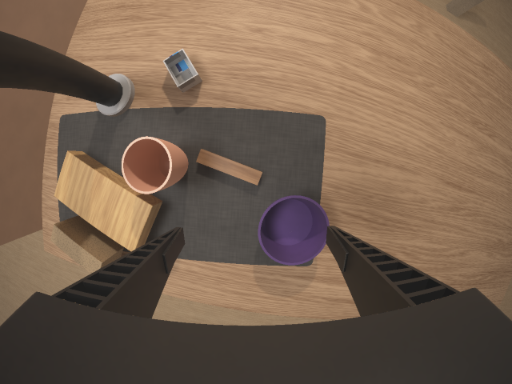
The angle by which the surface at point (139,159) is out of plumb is 2 deg.
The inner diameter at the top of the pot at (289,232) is 4in.
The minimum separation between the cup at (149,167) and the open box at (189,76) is 4in.
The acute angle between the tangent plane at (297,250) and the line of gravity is 11 deg.
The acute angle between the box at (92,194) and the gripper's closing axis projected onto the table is 29 deg.
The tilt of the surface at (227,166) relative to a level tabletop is 0 deg.
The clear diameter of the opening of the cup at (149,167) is 3in.
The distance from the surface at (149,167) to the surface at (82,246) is 8in.
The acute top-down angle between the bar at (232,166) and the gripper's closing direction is 22 deg.
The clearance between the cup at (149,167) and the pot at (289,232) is 6in.
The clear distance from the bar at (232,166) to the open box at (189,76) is 5in.
